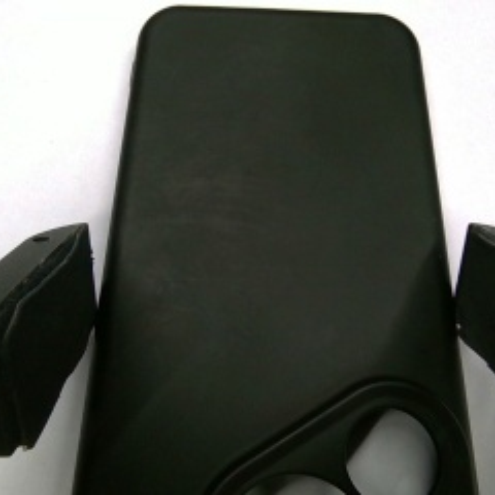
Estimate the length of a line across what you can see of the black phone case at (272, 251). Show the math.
True span ≈ 7.1 cm
Edges: (108, 251), (444, 251)
Span in pixels = 444 − 108 = 336 px
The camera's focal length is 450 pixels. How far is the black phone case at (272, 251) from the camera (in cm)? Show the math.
Depth = focal length × true span ÷ span in pixels = 450 × 7.1 ÷ 336 = 9.5 cm
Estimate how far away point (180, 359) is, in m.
0.085
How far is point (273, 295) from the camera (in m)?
0.090
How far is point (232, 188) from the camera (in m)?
0.097
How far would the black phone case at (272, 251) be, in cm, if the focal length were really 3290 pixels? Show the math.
Depth = focal length × true span ÷ span in pixels = 3290 × 7.1 ÷ 336 = 69.5 cm
